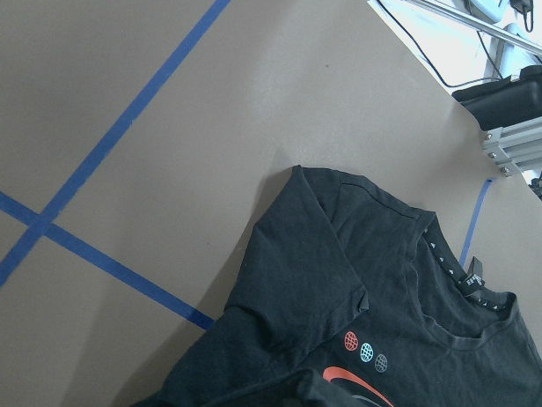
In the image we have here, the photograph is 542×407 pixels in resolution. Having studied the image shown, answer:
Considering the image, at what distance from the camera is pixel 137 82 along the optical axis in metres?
0.33

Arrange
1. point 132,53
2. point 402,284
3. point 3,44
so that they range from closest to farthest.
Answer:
point 3,44 < point 132,53 < point 402,284

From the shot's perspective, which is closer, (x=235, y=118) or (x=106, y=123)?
(x=106, y=123)

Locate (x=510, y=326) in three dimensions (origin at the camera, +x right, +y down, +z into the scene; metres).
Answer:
(0.310, 0.159, 0.525)

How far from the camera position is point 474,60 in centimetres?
77.3

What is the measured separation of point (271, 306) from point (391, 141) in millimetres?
245

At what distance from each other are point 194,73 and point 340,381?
1.010 feet

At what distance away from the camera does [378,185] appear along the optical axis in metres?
0.45

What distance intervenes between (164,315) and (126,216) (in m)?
0.08

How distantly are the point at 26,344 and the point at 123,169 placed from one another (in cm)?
13.4

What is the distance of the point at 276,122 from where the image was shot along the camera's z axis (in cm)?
39.1

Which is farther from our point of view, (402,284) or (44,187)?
(402,284)

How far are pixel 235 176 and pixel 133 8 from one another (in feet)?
0.52

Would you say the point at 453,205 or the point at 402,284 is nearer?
the point at 402,284

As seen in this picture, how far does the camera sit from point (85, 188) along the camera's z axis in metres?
0.30

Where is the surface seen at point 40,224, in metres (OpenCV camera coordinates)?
(-0.156, 0.014, 0.279)

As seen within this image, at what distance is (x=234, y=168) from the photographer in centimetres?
36.1

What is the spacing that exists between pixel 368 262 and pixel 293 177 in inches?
4.82

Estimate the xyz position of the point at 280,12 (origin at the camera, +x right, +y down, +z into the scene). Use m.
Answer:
(0.009, -0.192, 0.412)

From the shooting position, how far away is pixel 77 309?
282 mm

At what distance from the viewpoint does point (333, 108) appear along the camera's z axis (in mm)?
430

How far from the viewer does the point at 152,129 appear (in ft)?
1.07

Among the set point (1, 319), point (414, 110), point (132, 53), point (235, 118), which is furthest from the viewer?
point (414, 110)
